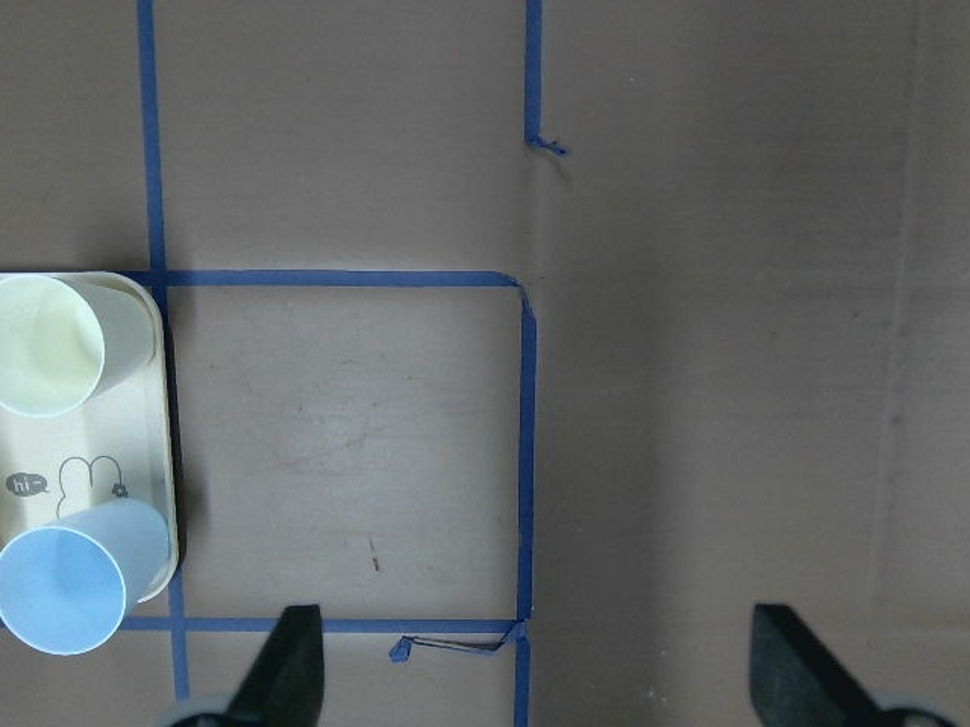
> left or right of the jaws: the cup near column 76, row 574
Left.
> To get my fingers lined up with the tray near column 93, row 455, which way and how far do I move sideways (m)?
0.281 metres to the left.
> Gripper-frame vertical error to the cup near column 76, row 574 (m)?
0.109 metres down.
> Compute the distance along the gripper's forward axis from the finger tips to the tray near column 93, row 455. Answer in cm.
Approx. 30.7 centimetres.
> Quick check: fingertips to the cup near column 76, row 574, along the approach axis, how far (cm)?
Approx. 27.8 centimetres.
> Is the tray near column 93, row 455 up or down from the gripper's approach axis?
Down.
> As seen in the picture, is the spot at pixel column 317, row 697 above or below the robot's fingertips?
Below.
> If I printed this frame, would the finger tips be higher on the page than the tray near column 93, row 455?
No.
